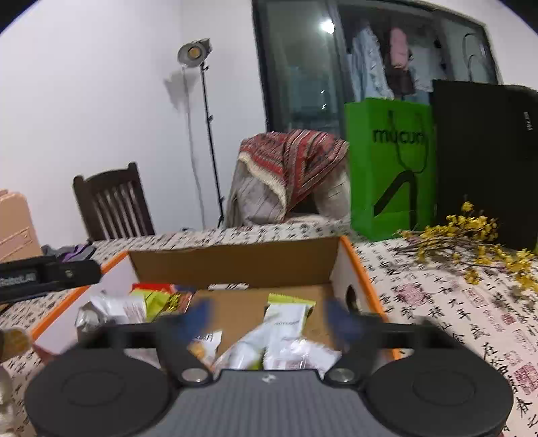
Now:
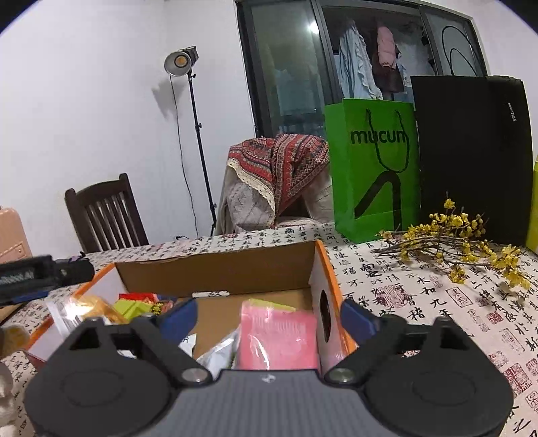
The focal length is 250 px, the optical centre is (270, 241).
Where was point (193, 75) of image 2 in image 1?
[206, 67]
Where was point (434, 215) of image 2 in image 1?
[452, 217]
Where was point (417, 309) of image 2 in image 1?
[436, 308]
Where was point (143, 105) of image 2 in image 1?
[155, 94]
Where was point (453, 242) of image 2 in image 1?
[469, 244]
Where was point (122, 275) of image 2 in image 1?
[136, 264]
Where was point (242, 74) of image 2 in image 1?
[255, 69]
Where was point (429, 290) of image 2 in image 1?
[447, 290]
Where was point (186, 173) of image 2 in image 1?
[195, 165]
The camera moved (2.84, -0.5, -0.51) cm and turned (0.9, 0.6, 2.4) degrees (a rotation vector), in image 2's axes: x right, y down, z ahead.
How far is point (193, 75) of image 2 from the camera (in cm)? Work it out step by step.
In image 1: (206, 67)
Lens distortion: too large to triangulate
Estimated depth: about 137.5 cm
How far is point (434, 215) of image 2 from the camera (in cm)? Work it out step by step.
In image 1: (452, 217)
Lens distortion: too large to triangulate
Estimated depth: about 34.1 cm
